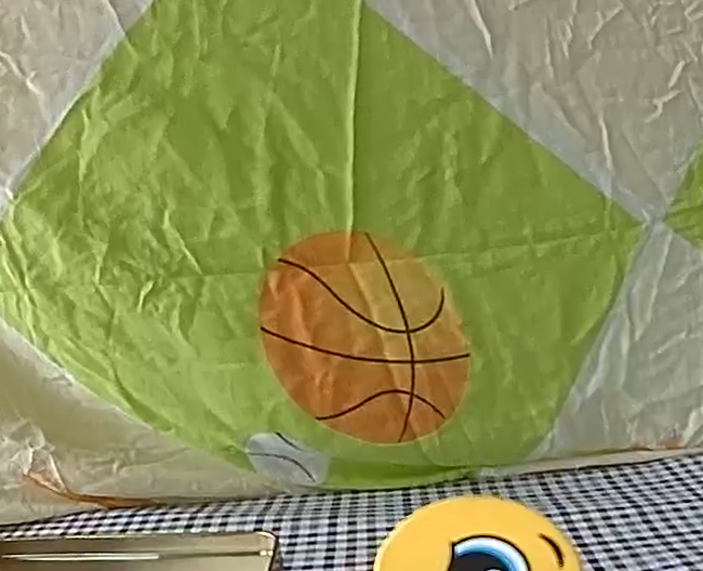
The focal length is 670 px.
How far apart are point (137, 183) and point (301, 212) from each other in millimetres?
123

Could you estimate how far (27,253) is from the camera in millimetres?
459

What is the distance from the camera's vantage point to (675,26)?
1.628 ft

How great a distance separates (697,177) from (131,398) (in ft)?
1.60

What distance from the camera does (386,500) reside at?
0.49m

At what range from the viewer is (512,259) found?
19.18 inches

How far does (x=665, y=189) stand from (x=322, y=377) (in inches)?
12.31

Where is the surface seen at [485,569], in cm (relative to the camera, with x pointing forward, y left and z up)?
(10.5, -2.2, -4.9)

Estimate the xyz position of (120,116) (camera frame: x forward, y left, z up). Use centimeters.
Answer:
(45.8, 17.2, 12.9)

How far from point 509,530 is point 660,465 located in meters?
0.46

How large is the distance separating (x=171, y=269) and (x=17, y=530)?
25.4 cm

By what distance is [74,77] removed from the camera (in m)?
0.46

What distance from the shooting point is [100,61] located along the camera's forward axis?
45.7 cm

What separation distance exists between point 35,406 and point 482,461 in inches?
14.33

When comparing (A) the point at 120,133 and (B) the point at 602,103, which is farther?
(B) the point at 602,103

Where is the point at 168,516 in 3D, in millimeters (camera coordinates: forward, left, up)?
(484, 150, -172)

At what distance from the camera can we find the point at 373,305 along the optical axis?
479mm

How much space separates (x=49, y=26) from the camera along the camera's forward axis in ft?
1.48

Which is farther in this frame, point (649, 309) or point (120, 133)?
point (649, 309)

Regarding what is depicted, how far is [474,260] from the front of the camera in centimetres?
48.4
